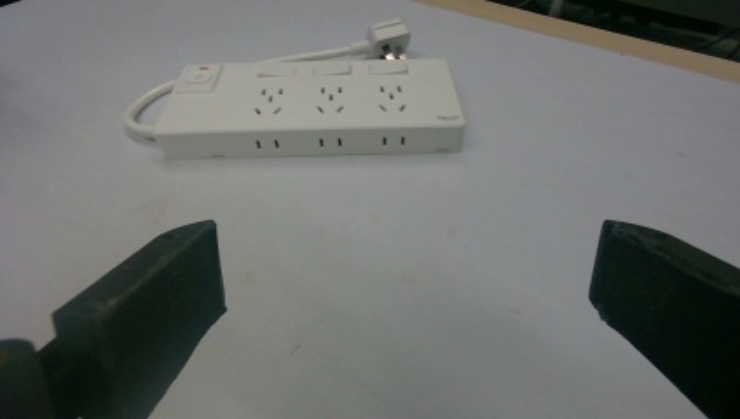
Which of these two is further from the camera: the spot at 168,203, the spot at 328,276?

the spot at 168,203

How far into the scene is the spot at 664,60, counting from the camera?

0.351 m

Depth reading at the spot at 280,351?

0.184 m

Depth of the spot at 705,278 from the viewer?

0.064 m

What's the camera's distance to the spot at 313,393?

0.172 m

